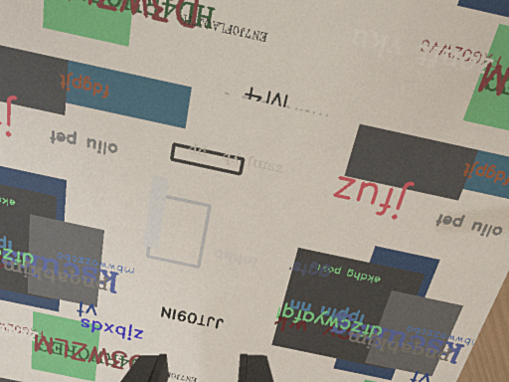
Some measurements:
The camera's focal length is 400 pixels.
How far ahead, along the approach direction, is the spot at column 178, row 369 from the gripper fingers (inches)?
2.5 in
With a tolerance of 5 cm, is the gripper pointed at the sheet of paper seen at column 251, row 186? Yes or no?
yes
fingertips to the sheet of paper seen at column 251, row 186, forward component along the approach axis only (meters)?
0.064 m
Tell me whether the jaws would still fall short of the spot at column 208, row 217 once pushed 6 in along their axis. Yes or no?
no
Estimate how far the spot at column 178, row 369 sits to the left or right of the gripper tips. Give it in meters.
0.022 m left
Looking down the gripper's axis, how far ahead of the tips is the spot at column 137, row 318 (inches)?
2.6 in
